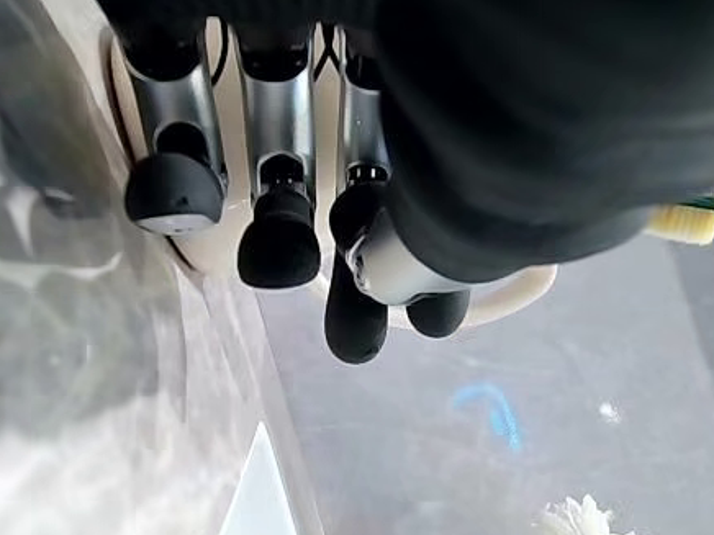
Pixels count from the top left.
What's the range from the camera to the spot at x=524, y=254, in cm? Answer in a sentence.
The depth is 7 centimetres.
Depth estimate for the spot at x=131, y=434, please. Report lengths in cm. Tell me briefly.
Maybe 10 centimetres.
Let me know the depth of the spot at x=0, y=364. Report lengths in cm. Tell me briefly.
Around 6 centimetres.
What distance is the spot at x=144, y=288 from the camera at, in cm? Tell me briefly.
12 centimetres.
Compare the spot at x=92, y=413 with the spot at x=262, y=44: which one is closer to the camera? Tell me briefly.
the spot at x=92, y=413
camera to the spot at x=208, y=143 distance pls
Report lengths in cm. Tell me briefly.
12 centimetres, roughly.
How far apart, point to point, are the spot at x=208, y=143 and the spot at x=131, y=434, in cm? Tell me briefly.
approx 7 centimetres
